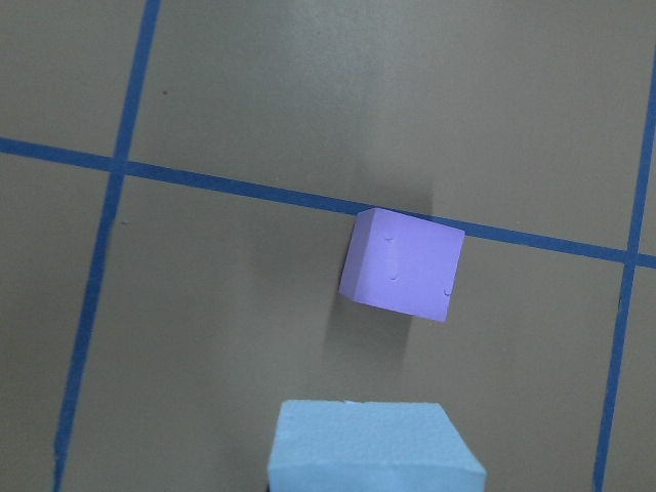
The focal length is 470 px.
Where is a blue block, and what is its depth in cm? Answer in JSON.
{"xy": [374, 449], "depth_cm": 13.2}
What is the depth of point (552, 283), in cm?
37.8
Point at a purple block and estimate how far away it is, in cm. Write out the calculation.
Pixel: (402, 263)
Edges: (390, 309), (413, 217)
Size in pixels = √((413 − 390)² + (309 − 217)²) = 95 px
True size ≈ 6.0 cm
Distance = focal length × true size / size in pixels = 470 × 6.0 / 95 = 29.7 cm
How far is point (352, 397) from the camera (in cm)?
35.2
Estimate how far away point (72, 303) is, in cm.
32.4
